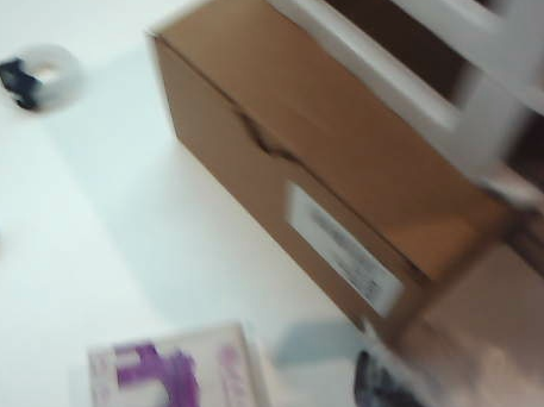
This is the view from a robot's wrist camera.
Which side of the fingers is the white barcode label @ (332, 242) on, and how far over?
Answer: About 6.9 cm to the right.
The white barcode label @ (332, 242): still ahead of the fingertips after they advance 6.8 cm in the direction they face? (Y/N)
Answer: Y
